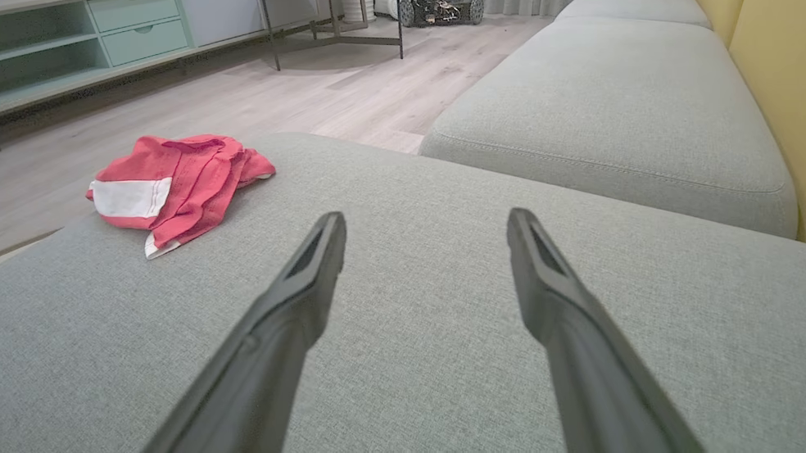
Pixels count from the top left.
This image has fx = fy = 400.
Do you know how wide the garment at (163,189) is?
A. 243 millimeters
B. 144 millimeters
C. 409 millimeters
B. 144 millimeters
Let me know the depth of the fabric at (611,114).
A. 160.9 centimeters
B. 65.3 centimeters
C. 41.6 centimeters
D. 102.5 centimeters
B. 65.3 centimeters
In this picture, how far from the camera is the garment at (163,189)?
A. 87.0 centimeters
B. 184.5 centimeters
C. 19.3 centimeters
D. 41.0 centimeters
D. 41.0 centimeters
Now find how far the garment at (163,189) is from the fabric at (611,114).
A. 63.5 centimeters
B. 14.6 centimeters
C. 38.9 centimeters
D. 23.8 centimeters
A. 63.5 centimeters
